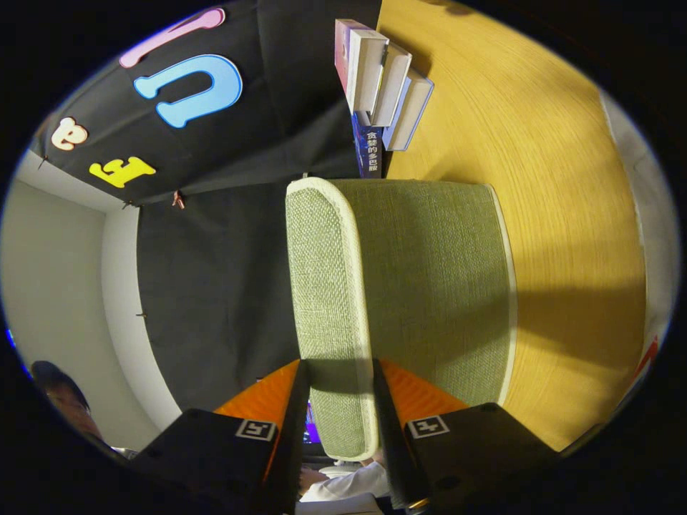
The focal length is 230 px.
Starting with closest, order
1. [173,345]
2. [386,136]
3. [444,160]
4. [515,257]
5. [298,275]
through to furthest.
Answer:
1. [298,275]
2. [515,257]
3. [444,160]
4. [386,136]
5. [173,345]

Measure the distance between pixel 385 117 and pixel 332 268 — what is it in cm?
30.0

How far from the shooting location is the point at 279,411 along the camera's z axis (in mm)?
76

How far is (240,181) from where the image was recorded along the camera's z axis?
1.032m

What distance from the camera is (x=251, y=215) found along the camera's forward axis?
1035 mm

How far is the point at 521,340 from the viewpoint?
150 millimetres

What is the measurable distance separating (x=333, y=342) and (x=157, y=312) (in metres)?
1.368

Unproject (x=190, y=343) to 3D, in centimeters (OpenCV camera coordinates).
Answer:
(-79.6, 50.4, 95.3)

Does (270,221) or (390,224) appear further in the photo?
(270,221)

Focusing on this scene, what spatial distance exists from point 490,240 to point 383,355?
0.132 metres

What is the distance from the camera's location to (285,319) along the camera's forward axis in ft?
3.191

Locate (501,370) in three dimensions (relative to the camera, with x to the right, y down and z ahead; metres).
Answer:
(0.146, 0.118, 0.155)

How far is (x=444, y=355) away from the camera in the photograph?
5.97 inches

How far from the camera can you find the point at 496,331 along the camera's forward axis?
0.157 meters

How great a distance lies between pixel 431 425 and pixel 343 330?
75 mm

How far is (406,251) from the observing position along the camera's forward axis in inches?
6.03

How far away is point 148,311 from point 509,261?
1.545 m

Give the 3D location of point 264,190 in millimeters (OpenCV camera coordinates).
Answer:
(-379, -372, 1045)

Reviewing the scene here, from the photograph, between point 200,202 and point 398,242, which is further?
point 200,202

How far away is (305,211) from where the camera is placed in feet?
0.451

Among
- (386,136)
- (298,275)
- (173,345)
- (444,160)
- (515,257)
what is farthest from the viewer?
(173,345)

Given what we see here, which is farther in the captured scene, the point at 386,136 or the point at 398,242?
the point at 386,136

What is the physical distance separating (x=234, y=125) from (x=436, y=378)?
982mm
